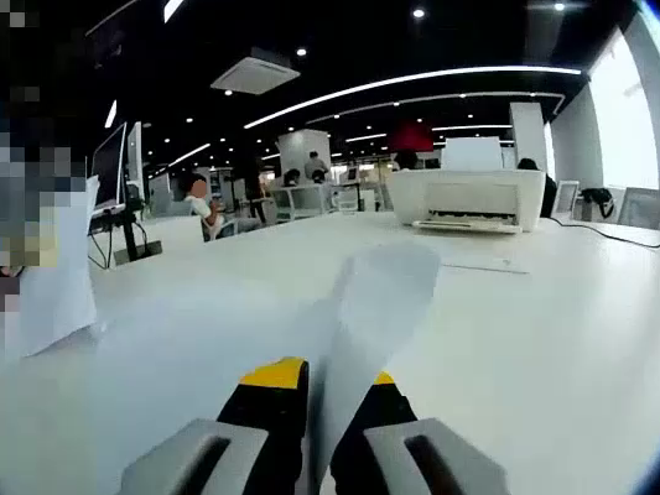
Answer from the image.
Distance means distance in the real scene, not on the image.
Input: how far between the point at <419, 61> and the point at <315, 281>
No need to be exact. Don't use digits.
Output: Four hundred five centimetres.
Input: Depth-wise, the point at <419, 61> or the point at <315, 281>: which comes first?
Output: The point at <315, 281>.
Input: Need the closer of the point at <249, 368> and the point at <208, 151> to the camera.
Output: The point at <249, 368>.
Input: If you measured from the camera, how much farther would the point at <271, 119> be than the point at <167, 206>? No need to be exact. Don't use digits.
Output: One hundred sixty-six centimetres.
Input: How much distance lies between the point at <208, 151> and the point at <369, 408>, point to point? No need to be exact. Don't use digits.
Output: Five hundred fifty-eight centimetres.
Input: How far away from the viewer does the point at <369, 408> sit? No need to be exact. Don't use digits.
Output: Seven centimetres.
